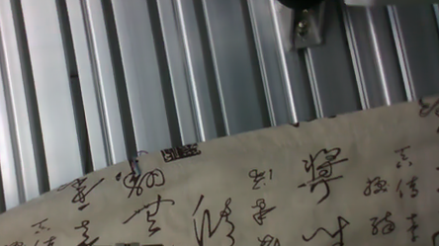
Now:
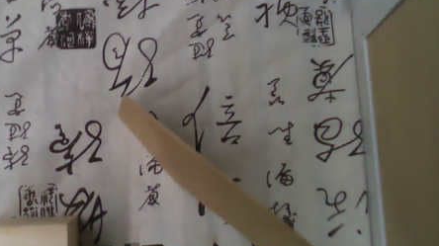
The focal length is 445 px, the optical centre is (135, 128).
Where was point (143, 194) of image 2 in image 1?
out of view
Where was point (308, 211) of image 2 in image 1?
out of view
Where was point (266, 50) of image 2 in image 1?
out of view
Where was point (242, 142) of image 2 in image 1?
out of view
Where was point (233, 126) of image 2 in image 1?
out of view
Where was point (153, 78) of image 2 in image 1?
out of view
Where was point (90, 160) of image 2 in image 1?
out of view
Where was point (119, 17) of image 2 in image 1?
out of view
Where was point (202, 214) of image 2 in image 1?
out of view
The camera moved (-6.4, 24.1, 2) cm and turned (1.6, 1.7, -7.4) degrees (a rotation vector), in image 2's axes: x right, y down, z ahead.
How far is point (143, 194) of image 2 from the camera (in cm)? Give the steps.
Match in image 1: out of view, so can't triangulate
Estimated depth ≈ 32.0 cm
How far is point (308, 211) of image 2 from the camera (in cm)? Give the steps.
Match in image 1: out of view, so can't triangulate
Estimated depth ≈ 31.9 cm
